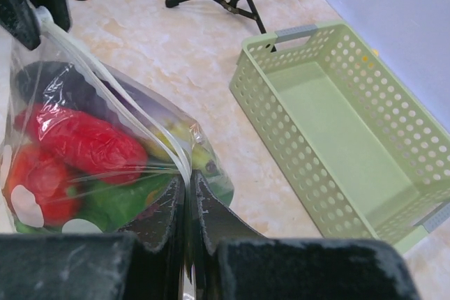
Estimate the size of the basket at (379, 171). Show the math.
Real size ≈ 29.5 cm
Edge pixels: (262, 35), (427, 233)
Size in the image = √((427 - 262)² + (233 - 35)²) = 258 px
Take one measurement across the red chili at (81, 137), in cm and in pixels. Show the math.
Real size ≈ 2.8 cm
Edge pixels: (69, 164), (92, 116)
Size in the image = √((92 - 69)² + (164 - 116)²) = 53 px
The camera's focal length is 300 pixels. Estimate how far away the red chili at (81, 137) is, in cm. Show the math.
Distance = focal length · real size / size in the image = 300 · 2.8 / 53 = 15.8 cm
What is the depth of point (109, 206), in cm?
15.9
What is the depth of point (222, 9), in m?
0.54
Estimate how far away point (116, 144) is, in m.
0.15
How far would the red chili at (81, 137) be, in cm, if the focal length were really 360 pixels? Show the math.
Distance = focal length · real size / size in the image = 360 · 2.8 / 53 = 19.0 cm
